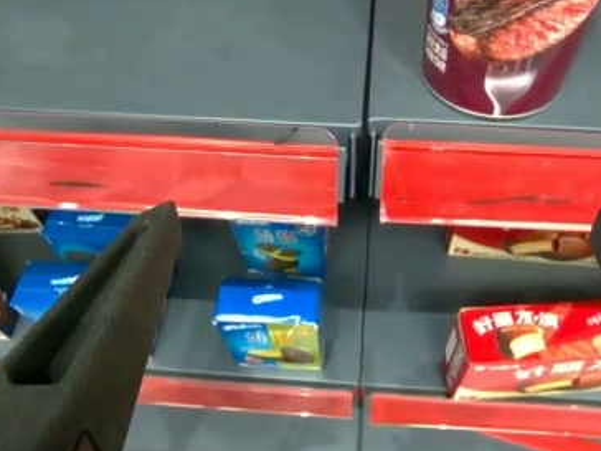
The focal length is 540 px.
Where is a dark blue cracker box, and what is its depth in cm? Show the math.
Position in the image: (266, 314)
Endpoints: (215, 324), (319, 324)
Span in the image = 319 - 215 = 104 px
Actual span ≈ 9.3 cm
Distance = focal length * actual span / span in the image = 540 * 9.3 / 104 = 48.3 cm
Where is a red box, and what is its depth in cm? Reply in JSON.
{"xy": [539, 347], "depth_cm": 47.6}
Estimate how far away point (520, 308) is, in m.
0.493
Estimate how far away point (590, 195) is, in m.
0.236
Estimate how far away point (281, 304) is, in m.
0.476
